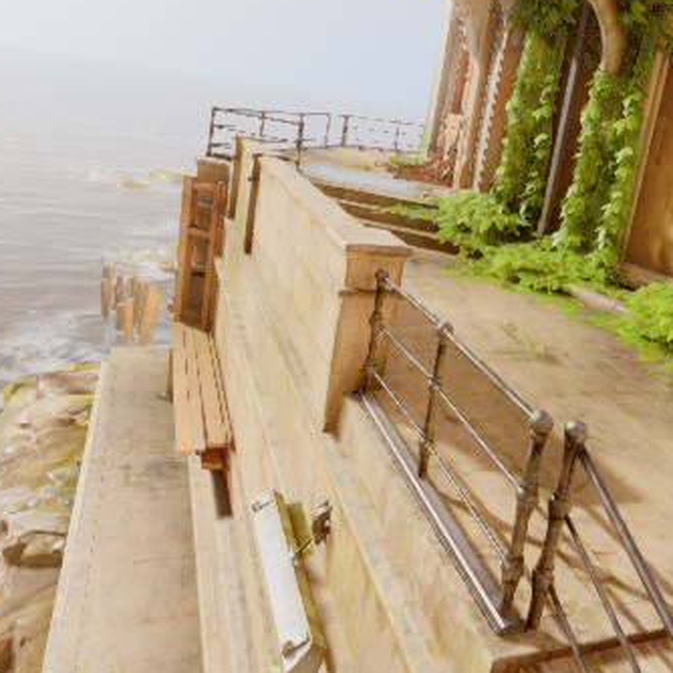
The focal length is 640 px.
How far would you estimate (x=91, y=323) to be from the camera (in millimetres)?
27303

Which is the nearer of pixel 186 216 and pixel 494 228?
pixel 494 228

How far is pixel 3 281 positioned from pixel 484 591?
31682mm

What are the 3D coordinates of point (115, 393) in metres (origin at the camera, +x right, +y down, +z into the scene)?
(-4.52, 1.05, 14.23)

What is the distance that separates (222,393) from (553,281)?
5.44 m

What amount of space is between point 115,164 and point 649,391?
67238 millimetres

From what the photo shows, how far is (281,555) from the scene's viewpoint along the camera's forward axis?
512cm

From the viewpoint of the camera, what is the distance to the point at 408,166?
53.2 feet

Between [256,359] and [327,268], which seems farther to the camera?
[256,359]

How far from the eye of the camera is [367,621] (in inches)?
164

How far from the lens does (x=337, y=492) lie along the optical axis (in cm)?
465

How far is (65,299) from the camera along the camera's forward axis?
29.4 m

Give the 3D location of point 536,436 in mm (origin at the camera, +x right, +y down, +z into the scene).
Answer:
(864, 407, 2795)

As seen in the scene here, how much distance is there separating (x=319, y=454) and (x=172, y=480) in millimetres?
7051

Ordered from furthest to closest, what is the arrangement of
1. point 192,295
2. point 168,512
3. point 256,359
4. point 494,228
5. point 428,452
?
point 192,295
point 168,512
point 494,228
point 256,359
point 428,452

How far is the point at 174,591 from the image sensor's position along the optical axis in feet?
31.2

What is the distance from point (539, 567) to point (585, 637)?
0.45 m

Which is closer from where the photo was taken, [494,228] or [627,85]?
[627,85]

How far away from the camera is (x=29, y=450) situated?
14.7 m

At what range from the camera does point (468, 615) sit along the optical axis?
321 centimetres

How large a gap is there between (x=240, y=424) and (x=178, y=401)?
1655 mm

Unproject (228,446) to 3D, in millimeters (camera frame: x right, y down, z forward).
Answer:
(-1463, 1444, 9568)

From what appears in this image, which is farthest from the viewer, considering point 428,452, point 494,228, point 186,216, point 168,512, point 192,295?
point 192,295
